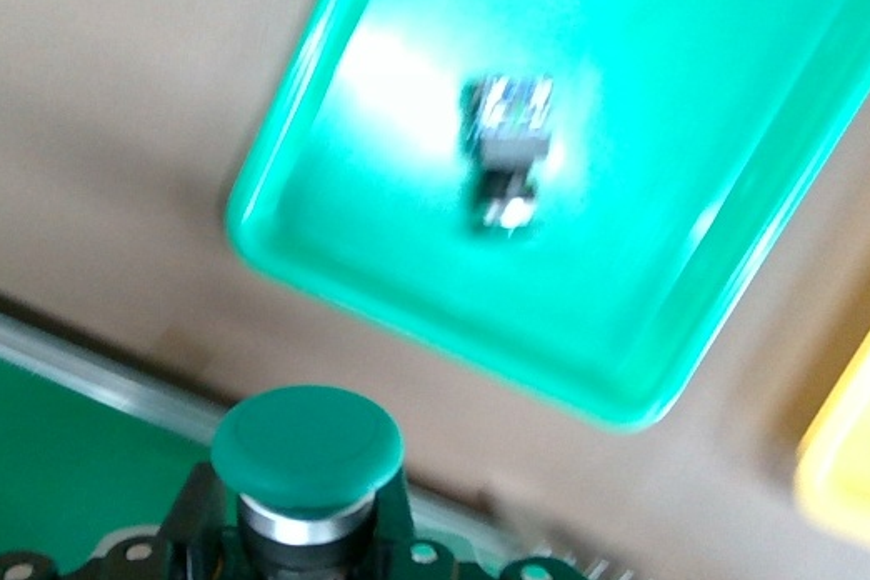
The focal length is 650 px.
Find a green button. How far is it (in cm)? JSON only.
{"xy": [300, 449], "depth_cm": 12.7}
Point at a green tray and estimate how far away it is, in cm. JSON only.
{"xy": [694, 4], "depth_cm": 31.6}
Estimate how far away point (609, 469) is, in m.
0.373
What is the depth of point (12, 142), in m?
0.318
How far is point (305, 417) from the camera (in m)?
0.137
